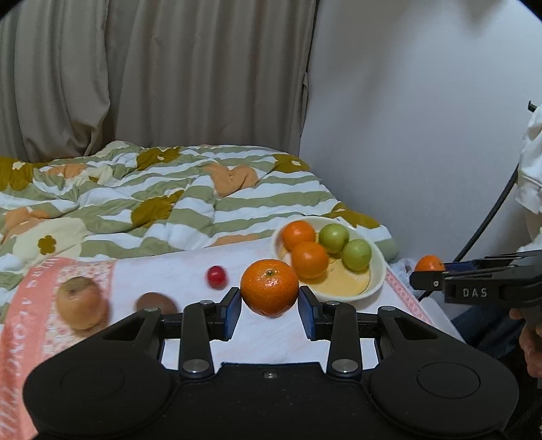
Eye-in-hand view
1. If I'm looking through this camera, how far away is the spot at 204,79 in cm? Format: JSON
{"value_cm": 113.4}
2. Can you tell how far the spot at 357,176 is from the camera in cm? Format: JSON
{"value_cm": 107.9}
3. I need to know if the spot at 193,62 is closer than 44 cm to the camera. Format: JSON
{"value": false}
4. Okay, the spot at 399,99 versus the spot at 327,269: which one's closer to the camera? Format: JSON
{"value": "spot at 327,269"}
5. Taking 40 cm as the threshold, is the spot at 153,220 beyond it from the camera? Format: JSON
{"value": true}
